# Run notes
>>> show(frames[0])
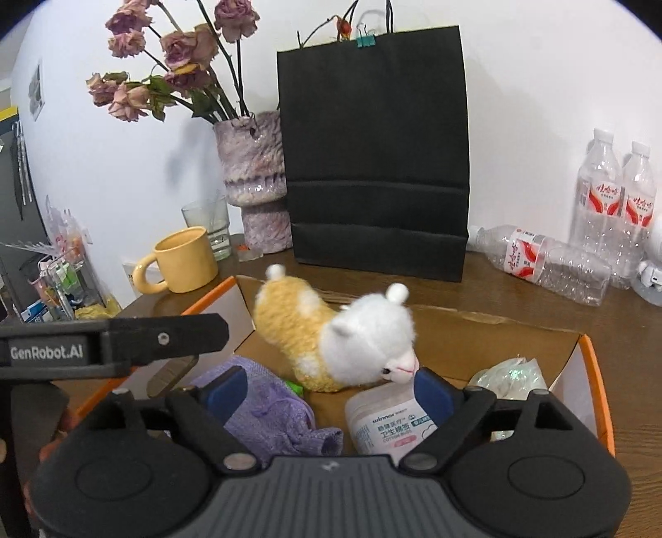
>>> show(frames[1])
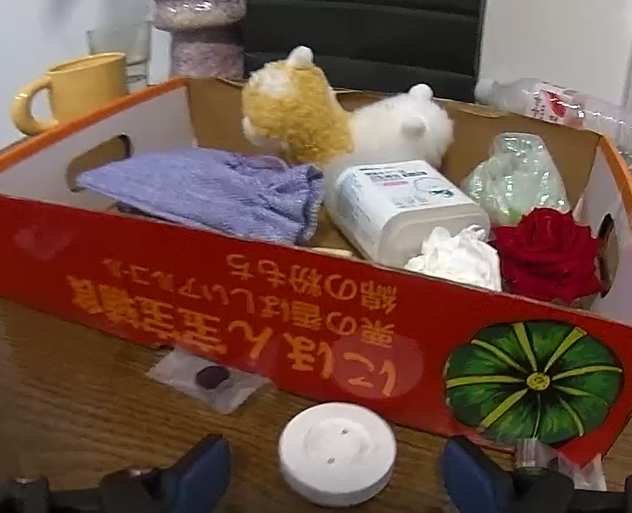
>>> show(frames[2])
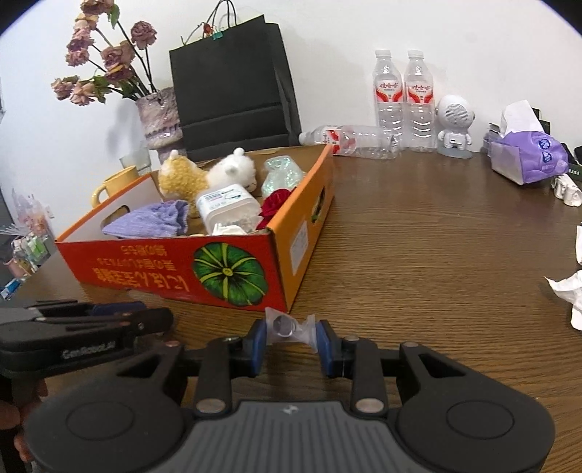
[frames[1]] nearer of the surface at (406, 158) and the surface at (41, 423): The surface at (41, 423)
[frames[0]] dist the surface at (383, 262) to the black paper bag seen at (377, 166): 133 mm
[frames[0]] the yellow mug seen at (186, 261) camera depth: 429 mm
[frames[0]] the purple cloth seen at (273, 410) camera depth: 193 mm
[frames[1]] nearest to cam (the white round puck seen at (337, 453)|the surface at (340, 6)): The white round puck seen at (337, 453)
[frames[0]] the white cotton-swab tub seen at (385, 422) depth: 177 mm
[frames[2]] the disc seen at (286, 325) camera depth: 141 mm
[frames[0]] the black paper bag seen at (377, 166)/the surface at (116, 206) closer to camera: The black paper bag seen at (377, 166)
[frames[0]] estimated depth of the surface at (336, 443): 170 mm
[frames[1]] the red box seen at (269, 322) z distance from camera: 186 mm
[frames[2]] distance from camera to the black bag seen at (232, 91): 467 mm
